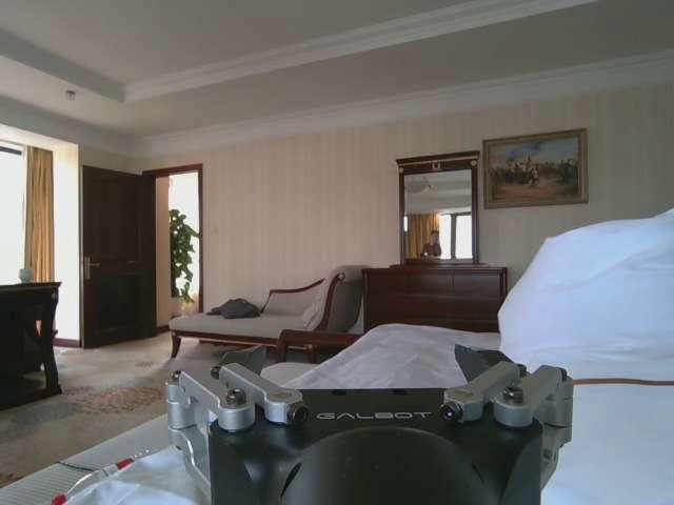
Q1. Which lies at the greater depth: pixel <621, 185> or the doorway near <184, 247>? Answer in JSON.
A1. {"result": "doorway near <184, 247>"}

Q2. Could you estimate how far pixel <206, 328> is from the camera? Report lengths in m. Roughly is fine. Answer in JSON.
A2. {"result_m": 3.7}

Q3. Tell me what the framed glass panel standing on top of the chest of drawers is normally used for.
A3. Seeing your reflection

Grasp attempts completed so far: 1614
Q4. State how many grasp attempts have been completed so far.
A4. 1614 grasp attempts

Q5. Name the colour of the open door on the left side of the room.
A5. The open door is dark brown.

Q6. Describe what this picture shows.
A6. A robot gripper points into a carpeted bedroom with white bedding on the right, a chaise longue, a chest of drawers with a mirror, a framed painting and an open door by a leafy green plant.

